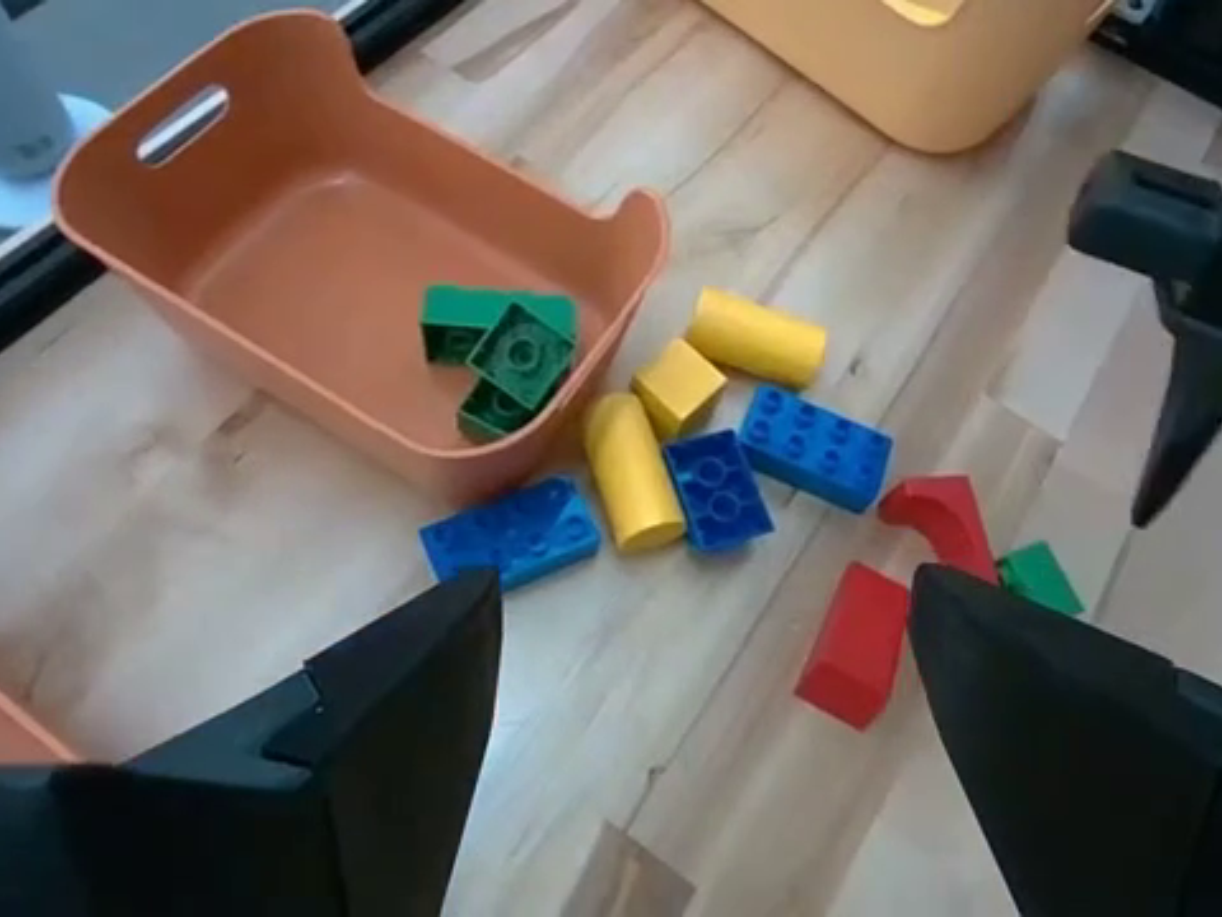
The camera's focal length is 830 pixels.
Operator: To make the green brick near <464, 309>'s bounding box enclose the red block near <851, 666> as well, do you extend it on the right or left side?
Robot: Right
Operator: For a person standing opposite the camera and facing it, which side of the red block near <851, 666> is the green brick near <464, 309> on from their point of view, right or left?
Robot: Right
